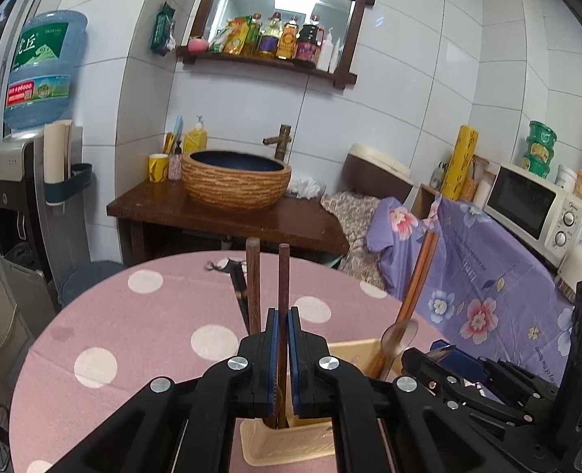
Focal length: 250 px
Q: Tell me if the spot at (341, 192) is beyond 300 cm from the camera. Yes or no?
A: no
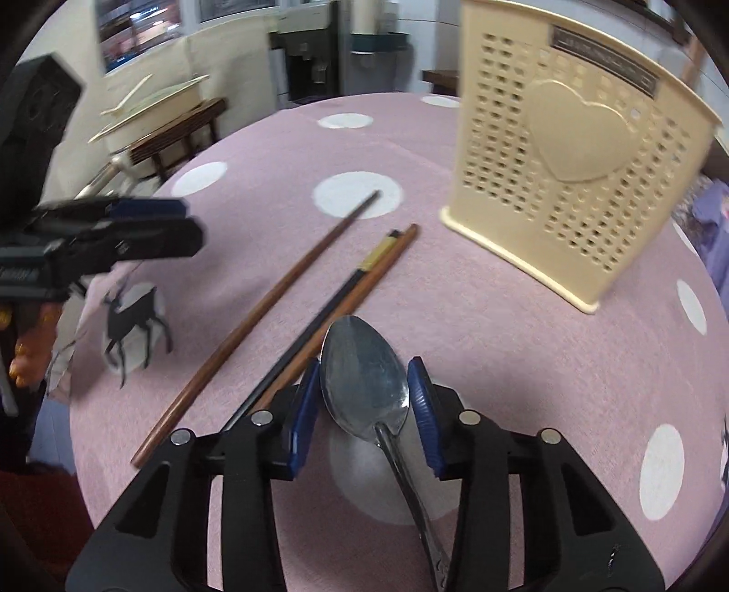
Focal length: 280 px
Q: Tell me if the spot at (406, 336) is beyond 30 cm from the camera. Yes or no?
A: no
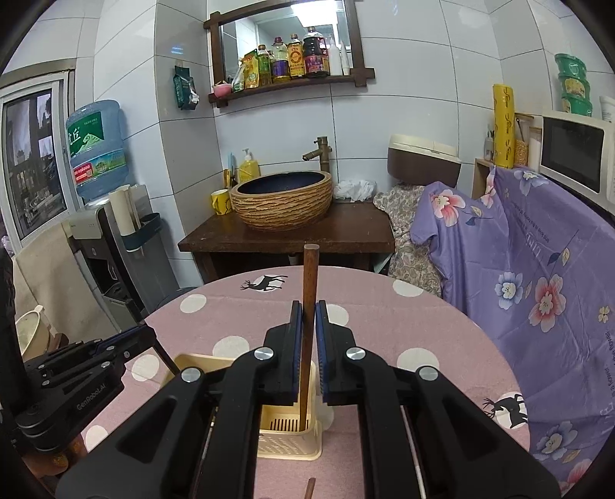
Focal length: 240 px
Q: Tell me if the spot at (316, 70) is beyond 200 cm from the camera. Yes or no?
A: no
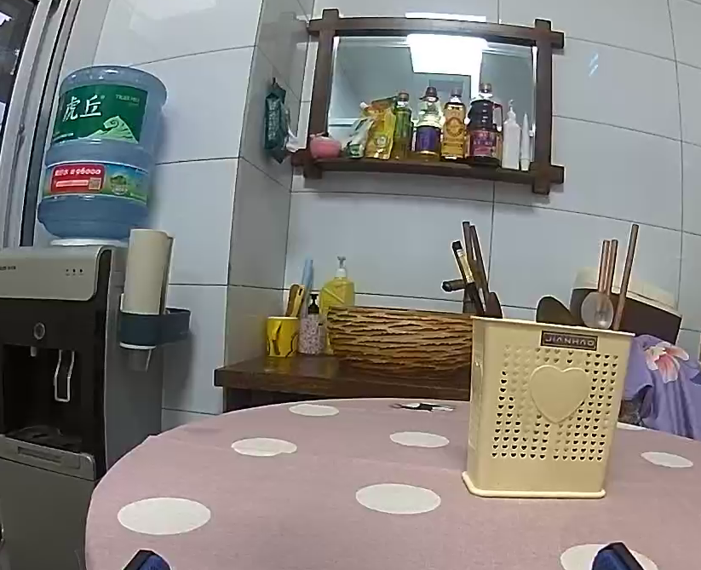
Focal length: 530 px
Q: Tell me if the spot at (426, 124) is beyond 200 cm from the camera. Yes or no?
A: no
